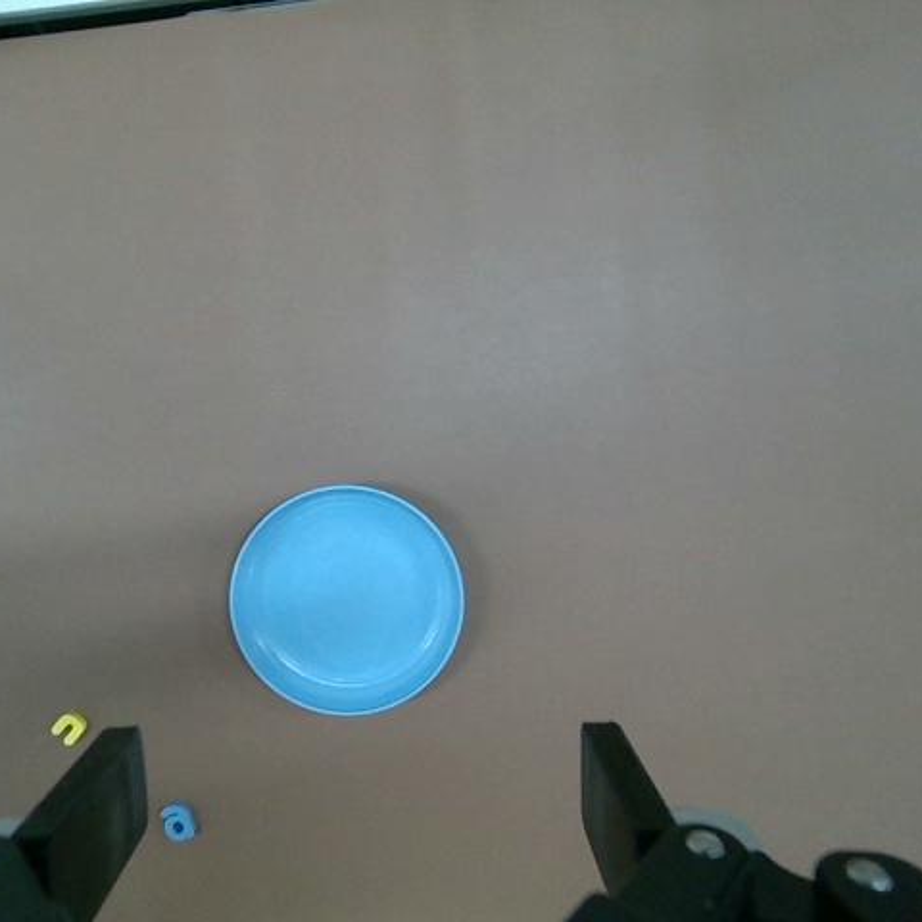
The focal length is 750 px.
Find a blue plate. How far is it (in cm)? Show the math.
Position in the image: (346, 586)
Opposite edges: (231, 600), (463, 600)
Size in the image = 463 - 231 = 232 px
Physical size: about 19.7 cm
Depth = focal length * physical size / size in the image = 750 * 19.7 / 232 = 63.7 cm
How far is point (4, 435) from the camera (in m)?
0.642
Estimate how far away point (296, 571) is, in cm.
64.4
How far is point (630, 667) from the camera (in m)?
0.656
